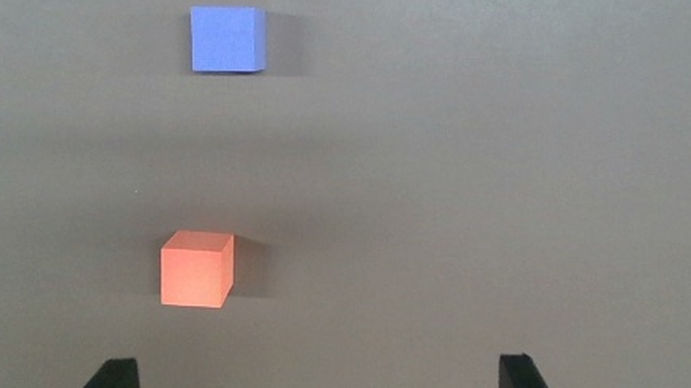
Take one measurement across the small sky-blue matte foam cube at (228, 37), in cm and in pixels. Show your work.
True span ~ 6.0 cm
Opposite edges: (228, 7), (228, 71)
Span in the image = 71 - 7 = 64 px
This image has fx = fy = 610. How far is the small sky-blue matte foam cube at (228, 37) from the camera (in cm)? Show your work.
Depth = focal length * true span / span in the image = 610 * 6.0 / 64 = 57.2 cm
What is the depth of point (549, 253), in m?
0.667
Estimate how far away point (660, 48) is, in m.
0.625
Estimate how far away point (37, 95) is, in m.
0.653
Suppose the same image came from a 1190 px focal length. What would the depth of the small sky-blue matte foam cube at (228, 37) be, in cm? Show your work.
Depth = focal length * true span / span in the image = 1190 * 6.0 / 64 = 111.6 cm
